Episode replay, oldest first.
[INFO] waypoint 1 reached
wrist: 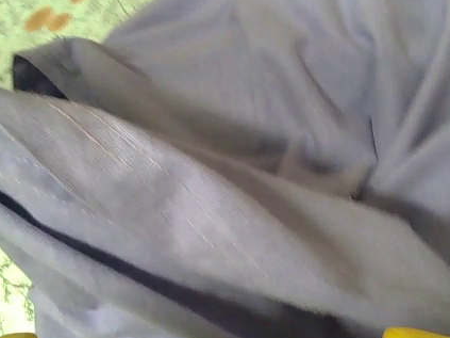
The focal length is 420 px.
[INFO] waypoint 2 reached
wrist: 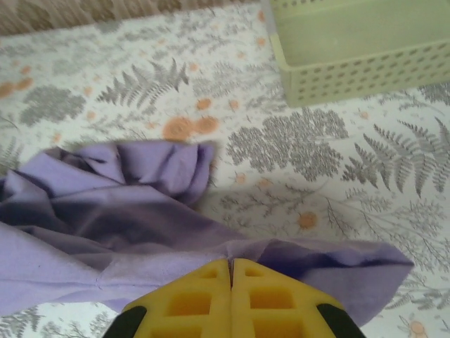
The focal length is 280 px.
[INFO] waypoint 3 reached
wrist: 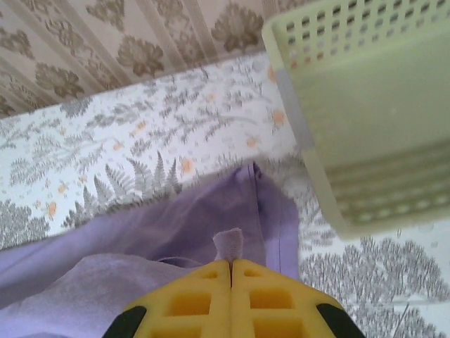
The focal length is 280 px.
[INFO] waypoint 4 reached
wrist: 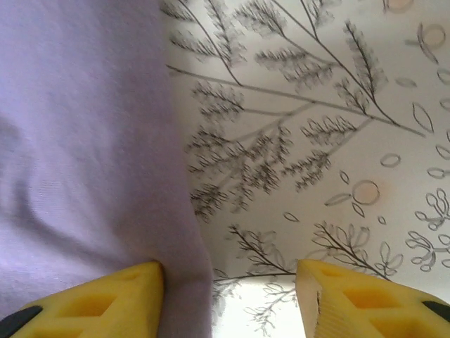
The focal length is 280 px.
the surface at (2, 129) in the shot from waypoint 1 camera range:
4.3 in
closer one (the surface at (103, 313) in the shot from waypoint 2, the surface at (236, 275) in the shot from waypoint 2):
The surface at (236, 275) in the shot from waypoint 2
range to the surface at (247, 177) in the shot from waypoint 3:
10.9 in
